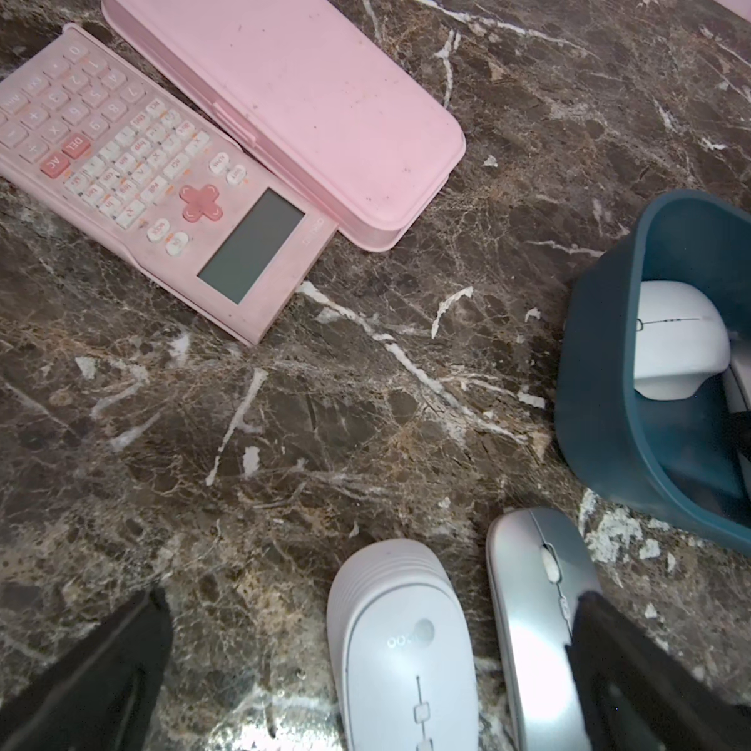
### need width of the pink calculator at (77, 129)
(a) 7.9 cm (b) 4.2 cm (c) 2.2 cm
(a)

